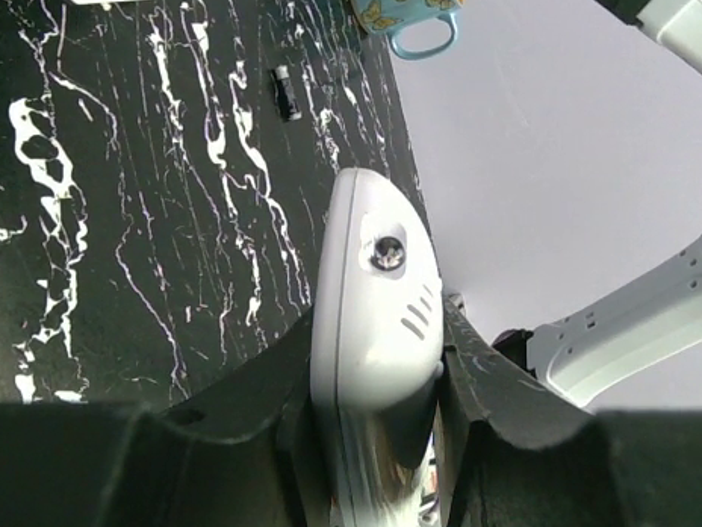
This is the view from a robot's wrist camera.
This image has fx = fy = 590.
1. What depth would a depth sensor at the camera report for the surface at (357, 442)? Round it. Tell me briefly.
About 9 cm from the camera.
2. What's nearer the camera in this picture, the surface at (522, 312) or the surface at (52, 99)? Tell me briefly.
Pretty sure it's the surface at (52, 99).
3. Compare the depth of the surface at (129, 3) and the surface at (404, 379); which is closer to the camera? Tell me briefly.
The closer one is the surface at (404, 379).
4. Looking at this photo, is the surface at (371, 383) or the surface at (133, 180) farther from where the picture was taken? Tell me briefly.
Probably the surface at (133, 180).
